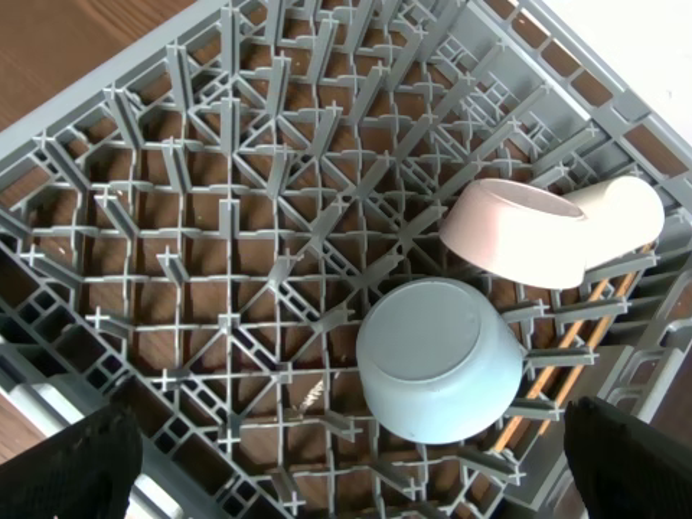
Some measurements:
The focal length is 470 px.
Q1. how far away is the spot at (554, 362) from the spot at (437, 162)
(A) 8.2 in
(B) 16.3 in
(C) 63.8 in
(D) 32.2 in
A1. A

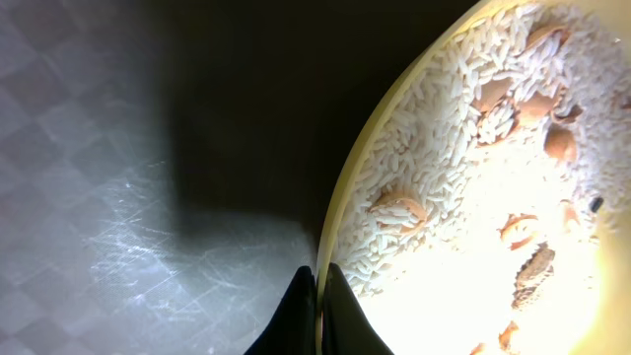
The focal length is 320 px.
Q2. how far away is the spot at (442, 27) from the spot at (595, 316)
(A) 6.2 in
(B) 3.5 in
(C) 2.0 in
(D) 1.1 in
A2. A

